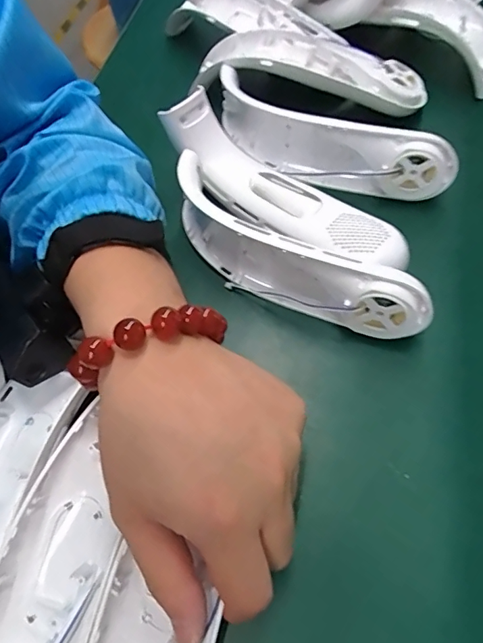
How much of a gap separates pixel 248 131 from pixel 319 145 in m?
0.066

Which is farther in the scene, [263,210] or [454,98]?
[454,98]

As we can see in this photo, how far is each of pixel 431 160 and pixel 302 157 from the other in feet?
0.324

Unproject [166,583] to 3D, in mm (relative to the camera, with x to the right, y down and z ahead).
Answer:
(-31, 107, 191)

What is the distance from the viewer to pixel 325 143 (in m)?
0.340

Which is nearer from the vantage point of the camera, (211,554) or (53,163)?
(211,554)

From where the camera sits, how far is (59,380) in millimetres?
263

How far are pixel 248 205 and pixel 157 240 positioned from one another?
0.118 meters

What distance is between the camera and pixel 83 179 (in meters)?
0.250

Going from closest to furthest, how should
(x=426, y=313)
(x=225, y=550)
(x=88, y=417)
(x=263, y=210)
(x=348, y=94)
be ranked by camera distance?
1. (x=225, y=550)
2. (x=88, y=417)
3. (x=426, y=313)
4. (x=263, y=210)
5. (x=348, y=94)

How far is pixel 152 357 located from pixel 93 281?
0.163 feet

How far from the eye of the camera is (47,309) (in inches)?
9.41

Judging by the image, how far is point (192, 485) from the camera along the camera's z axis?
0.179 m

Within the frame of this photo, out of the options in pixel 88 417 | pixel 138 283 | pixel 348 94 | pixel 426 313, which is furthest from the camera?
pixel 348 94

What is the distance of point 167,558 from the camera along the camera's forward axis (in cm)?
19.1

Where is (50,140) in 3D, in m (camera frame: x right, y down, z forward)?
(-0.111, -0.105, 0.263)

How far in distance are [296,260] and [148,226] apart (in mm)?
90

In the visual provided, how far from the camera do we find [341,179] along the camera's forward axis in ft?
1.164

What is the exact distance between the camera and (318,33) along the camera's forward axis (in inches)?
15.62

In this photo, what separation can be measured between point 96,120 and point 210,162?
9.4 cm

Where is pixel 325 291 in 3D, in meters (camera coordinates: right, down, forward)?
(0.053, -0.019, 0.291)

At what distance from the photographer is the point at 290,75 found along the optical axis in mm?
370

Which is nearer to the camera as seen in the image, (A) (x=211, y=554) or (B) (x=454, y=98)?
(A) (x=211, y=554)
